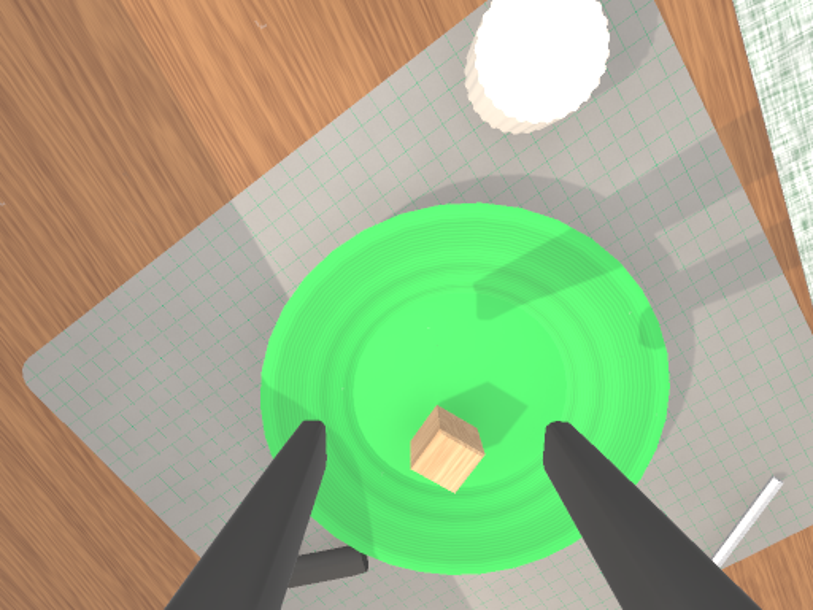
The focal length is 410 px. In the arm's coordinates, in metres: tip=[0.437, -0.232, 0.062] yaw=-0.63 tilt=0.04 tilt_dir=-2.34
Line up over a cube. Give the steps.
Cube: at (446, 450)
Going straight down, the gripper lands at: (427, 370)
Offset right in the picture ~ 0.007 m
Offset up in the picture ~ -0.026 m
Picture right, in the arm's axes = (cos(yaw), sin(yaw)) = (cos(-0.63), sin(-0.63)) = (0.808, -0.589)
Picture up, in the arm's axes = (-sin(yaw), cos(yaw)) = (0.589, 0.808)
Move = offset right * picture right + offset up * picture up = 0.007 * (0.808, -0.589) + (-0.026) * (0.589, 0.808) = (-0.010, -0.025) m
Target = tip + move = (0.437, -0.232) + (-0.010, -0.025) = (0.427, -0.257) m
Length of the move = sqrt((-0.010)**2 + (-0.025)**2) = 0.027 m
Lined up to begin with (within 0.02 m)? 0.027 >= 0.02, so no
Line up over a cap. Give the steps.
Cap: at (535, 61)
Going straight down, the gripper lands at: (427, 370)
Offset right in the picture ~ 0.033 m
Offset up in the picture ~ 0.117 m
Picture right, in the arm's axes = (cos(yaw), sin(yaw)) = (cos(-0.63), sin(-0.63)) = (0.808, -0.589)
Picture up, in the arm's axes = (-sin(yaw), cos(yaw)) = (0.589, 0.808)
Move = offset right * picture right + offset up * picture up = 0.033 * (0.808, -0.589) + 0.117 * (0.589, 0.808) = (0.096, 0.075) m
Target = tip + move = (0.437, -0.232) + (0.096, 0.075) = (0.533, -0.157) m
Length of the move = sqrt(0.096**2 + 0.075**2) = 0.122 m
Lined up to begin with (within 0.02 m)? 0.122 >= 0.02, so no
